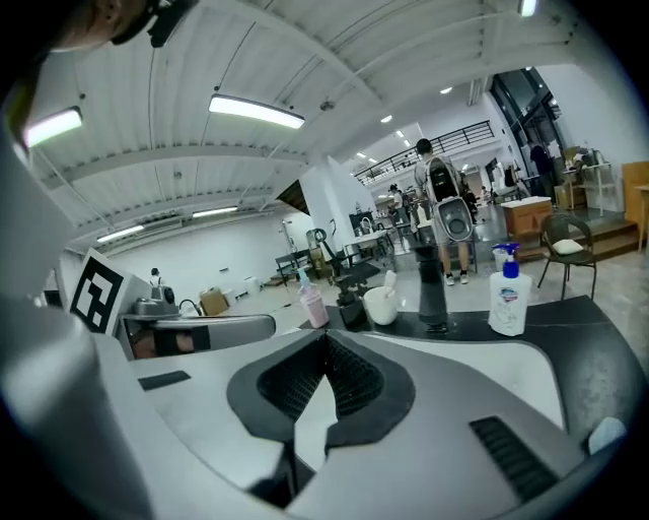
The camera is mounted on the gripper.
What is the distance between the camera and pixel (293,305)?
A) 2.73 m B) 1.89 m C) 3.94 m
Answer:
A
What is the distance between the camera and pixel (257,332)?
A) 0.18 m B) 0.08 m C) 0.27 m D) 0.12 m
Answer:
D
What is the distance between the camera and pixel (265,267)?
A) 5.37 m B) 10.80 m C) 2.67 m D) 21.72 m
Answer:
A
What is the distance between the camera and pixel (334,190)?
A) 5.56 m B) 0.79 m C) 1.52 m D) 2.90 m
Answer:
D
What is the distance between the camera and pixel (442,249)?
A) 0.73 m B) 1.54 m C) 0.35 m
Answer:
B
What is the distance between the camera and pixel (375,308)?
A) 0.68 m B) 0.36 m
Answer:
B
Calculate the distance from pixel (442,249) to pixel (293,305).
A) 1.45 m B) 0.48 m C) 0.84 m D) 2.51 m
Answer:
D
